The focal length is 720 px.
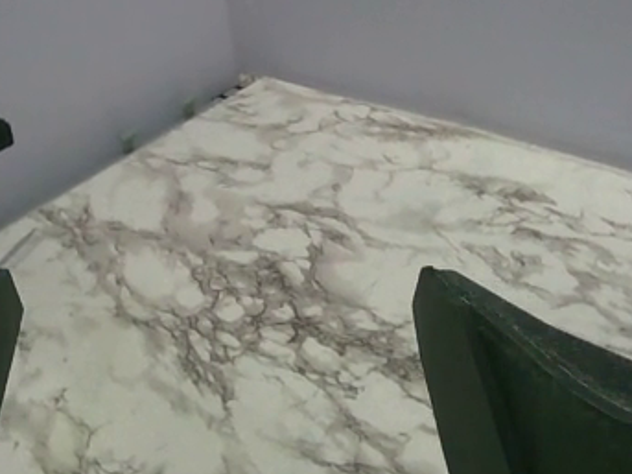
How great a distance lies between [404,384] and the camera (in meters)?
0.523

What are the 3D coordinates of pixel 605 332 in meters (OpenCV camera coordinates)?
(0.206, 0.068, 0.545)

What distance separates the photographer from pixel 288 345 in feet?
1.849

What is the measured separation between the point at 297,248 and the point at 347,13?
31.8 centimetres

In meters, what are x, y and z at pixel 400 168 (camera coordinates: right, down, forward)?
(0.084, -0.070, 0.742)

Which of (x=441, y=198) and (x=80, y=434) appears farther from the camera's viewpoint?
(x=441, y=198)

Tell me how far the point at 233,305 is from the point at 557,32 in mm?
386

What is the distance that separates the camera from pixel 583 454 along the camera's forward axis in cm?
8.2

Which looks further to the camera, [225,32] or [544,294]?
[225,32]

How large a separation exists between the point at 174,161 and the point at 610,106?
447 millimetres

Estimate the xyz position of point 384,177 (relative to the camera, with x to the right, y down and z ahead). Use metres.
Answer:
(0.066, -0.059, 0.730)

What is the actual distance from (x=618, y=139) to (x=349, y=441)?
401mm

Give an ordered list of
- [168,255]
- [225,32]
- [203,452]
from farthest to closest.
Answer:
[225,32] > [168,255] > [203,452]

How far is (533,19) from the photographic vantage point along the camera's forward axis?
2.244 feet

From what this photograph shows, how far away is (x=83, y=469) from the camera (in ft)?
1.606

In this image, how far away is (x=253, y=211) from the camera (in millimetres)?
709

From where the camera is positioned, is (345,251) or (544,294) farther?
(345,251)

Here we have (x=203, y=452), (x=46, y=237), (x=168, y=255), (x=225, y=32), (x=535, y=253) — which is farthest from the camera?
(x=225, y=32)

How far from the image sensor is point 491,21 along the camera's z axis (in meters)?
0.713

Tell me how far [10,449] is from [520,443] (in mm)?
493

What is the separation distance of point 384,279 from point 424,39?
301mm

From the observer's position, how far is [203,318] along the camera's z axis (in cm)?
59.5

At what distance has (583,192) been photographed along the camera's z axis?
67.9 cm
